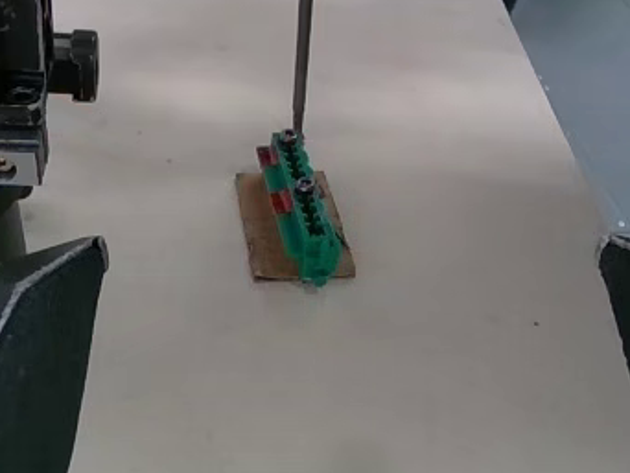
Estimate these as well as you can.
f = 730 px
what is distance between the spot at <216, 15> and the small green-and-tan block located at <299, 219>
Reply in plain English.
Between the spot at <216, 15> and the small green-and-tan block located at <299, 219>, the distance is 0.123 meters.
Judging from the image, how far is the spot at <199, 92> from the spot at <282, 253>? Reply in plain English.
Straight-line distance, the spot at <199, 92> to the spot at <282, 253>: 0.075 meters.
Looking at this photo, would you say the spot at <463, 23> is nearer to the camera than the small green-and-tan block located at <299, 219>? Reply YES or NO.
NO
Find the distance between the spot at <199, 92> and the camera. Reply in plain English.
The depth at the spot at <199, 92> is 0.241 meters.
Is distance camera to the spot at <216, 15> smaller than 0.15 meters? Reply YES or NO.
NO
